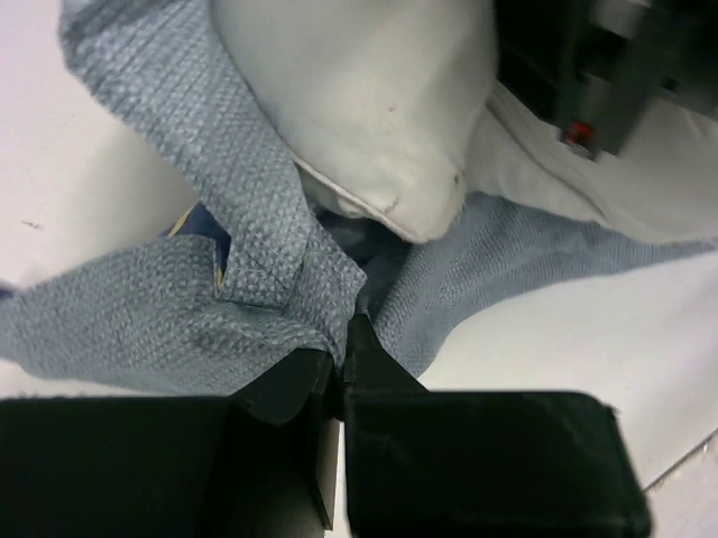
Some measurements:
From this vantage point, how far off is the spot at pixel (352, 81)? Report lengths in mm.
About 123mm
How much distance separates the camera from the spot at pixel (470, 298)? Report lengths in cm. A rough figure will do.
About 31cm
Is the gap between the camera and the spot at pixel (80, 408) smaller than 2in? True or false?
True
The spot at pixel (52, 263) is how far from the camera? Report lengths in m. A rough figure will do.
About 0.29m
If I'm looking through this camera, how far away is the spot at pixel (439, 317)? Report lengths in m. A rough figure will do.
About 0.30m
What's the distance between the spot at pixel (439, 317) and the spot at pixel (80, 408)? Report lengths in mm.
About 275mm
